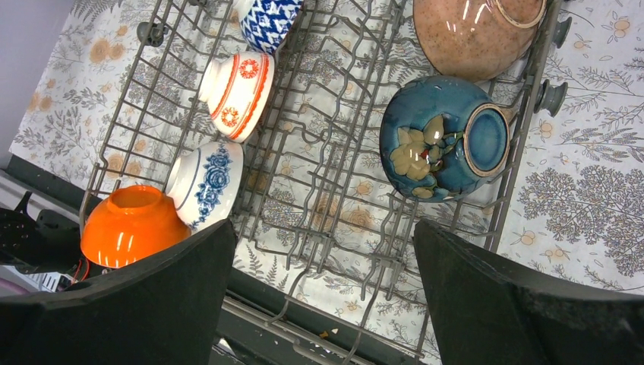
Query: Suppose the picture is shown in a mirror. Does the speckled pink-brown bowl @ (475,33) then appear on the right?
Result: No
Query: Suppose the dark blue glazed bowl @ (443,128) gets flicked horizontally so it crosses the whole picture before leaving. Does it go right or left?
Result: Left
